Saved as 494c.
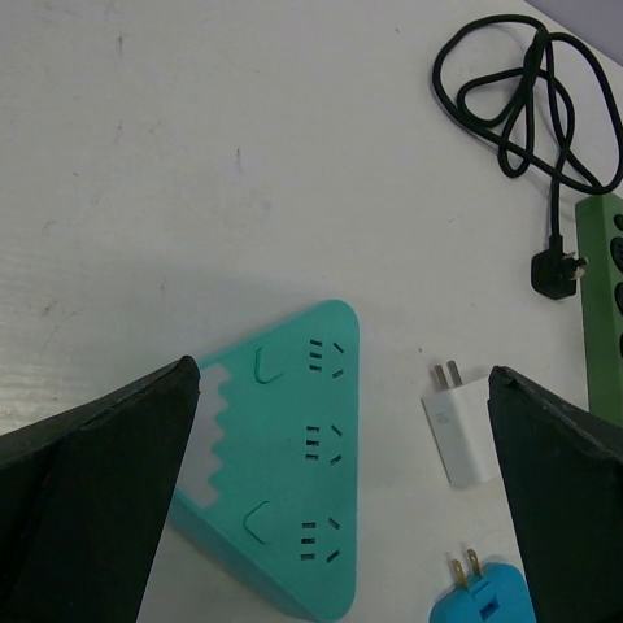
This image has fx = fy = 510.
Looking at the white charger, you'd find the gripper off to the left in this shot.
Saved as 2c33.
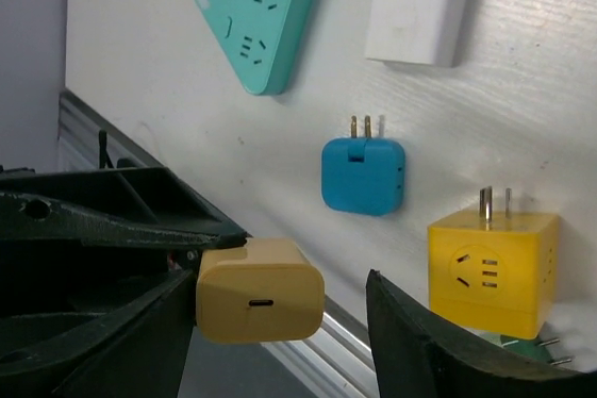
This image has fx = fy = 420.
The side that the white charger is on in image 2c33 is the right.
